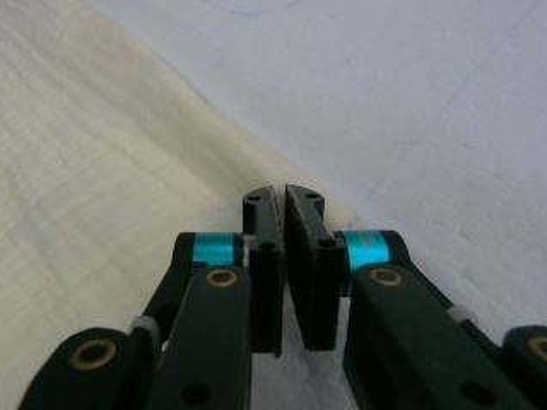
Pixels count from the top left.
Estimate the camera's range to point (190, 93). 145 millimetres
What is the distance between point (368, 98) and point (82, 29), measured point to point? 142 millimetres
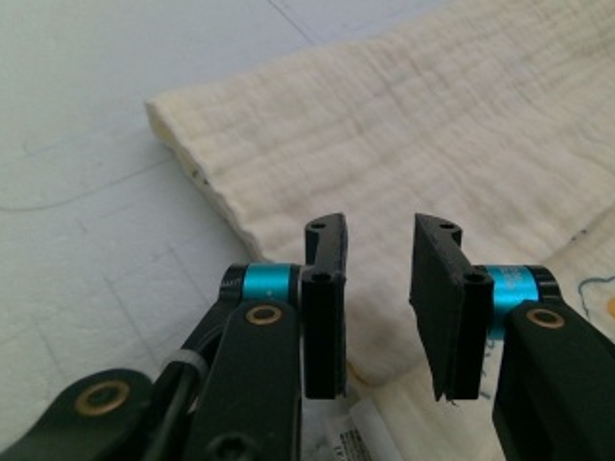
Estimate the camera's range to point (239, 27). 190 millimetres
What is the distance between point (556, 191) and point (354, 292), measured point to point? 100 millimetres
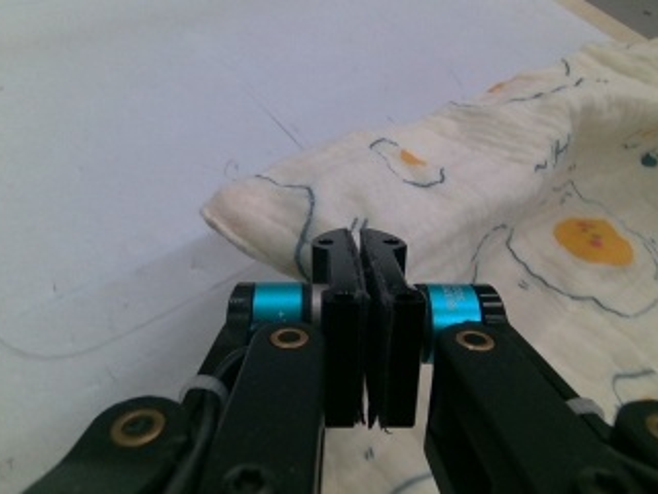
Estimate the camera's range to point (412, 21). 324 millimetres
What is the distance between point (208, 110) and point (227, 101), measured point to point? 12 millimetres
